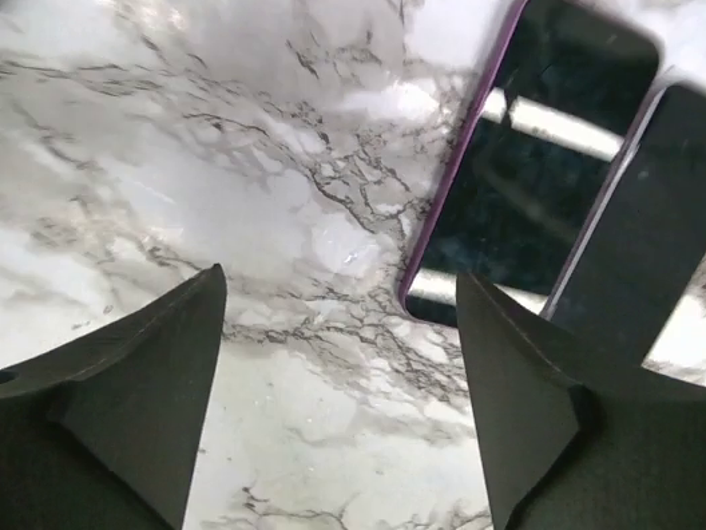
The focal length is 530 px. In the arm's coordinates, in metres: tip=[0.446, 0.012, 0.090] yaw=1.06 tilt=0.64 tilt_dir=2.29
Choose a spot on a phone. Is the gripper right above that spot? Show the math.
Phone: pixel (568, 75)
Spot straight below the gripper: (305, 217)
Gap right in the image ≈ 0.108 m
Gap up in the image ≈ 0.056 m
Image right, in the arm's axes = (cos(yaw), sin(yaw)) = (cos(1.06), sin(1.06)) = (0.489, 0.872)
Image up, in the arm's axes = (-sin(yaw), cos(yaw)) = (-0.872, 0.489)
Move = gap right × image right + gap up × image up = 0.108 × (0.489, 0.872) + 0.056 × (-0.872, 0.489) = (0.004, 0.122) m
New position = tip + move = (0.446, 0.012) + (0.004, 0.122) = (0.450, 0.134) m
Length of the move = √(0.004² + 0.122²) = 0.122 m
Lined up (within 0.02 m)? 0.122 ≥ 0.02, so no
